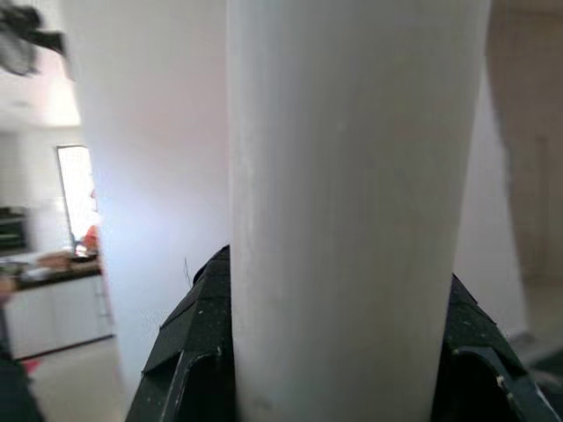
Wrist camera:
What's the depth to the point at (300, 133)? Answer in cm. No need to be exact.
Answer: 5 cm
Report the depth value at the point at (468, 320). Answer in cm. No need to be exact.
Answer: 7 cm
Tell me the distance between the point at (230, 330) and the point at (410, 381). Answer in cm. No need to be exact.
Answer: 3 cm
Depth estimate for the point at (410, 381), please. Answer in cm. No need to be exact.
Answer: 6 cm
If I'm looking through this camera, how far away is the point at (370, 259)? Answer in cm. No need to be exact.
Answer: 5 cm
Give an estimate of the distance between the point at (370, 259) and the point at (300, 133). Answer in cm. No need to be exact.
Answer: 2 cm
